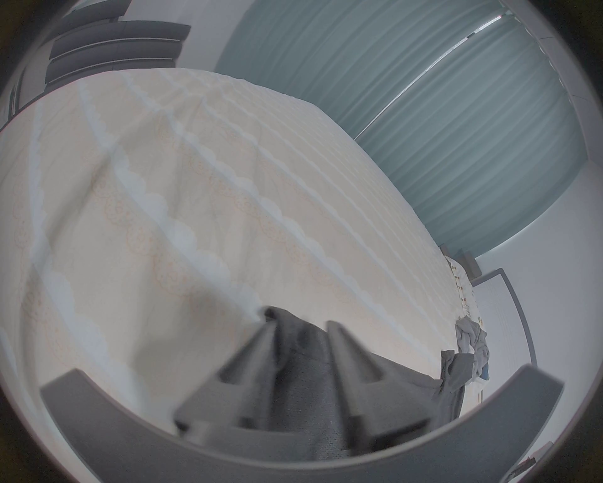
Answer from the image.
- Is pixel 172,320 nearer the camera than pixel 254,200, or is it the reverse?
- pixel 172,320
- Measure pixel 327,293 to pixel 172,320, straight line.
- 4.6 inches
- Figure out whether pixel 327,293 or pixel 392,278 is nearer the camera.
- pixel 327,293
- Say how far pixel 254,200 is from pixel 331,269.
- 3.9 inches
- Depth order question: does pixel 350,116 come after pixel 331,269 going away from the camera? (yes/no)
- yes
